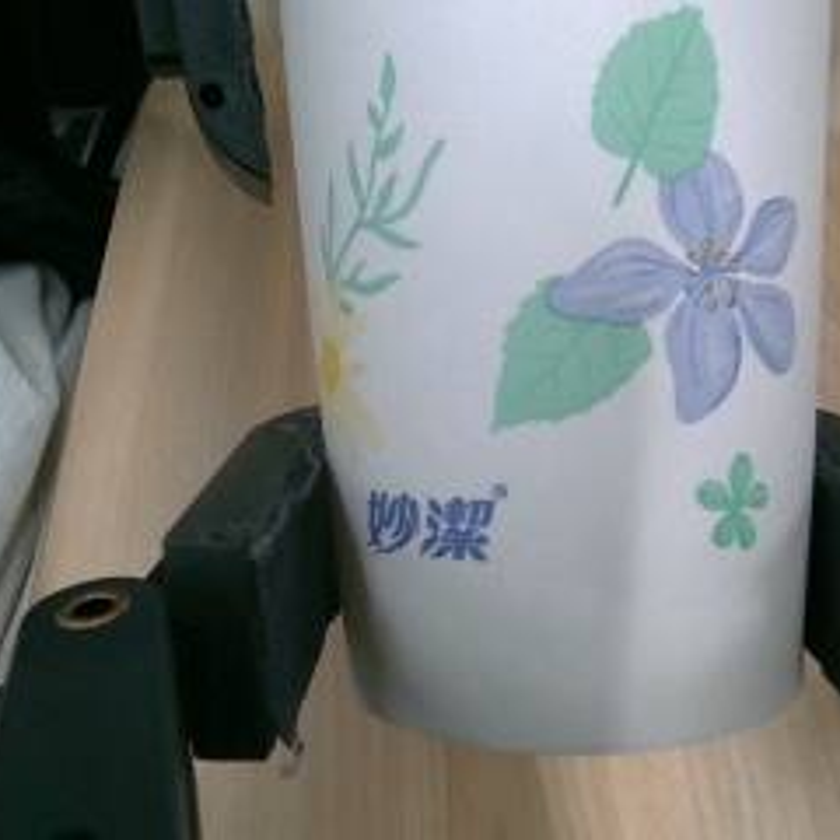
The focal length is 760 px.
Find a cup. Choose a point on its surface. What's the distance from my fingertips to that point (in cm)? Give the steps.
Where the fingertips would meet: pixel (552, 463), depth ≈ 11.2 cm
Cup: pixel (558, 152), depth ≈ 6.6 cm
Ahead = object depth − fingertip depth = 6.6 − 11.2 = -4.6 cm
Right of the fingertips ≈ -0.3 cm
Down from the fingertips ≈ -3.0 cm
Straight-line distance = √(ahead² + right² + down²) = √((-4.6)² + (-0.3)² + (-3.0)²) = 5.5 cm
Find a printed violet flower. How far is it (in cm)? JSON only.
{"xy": [624, 288], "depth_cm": 6.8}
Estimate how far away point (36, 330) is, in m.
0.292
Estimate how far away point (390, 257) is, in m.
0.071
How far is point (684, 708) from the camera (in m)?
0.076
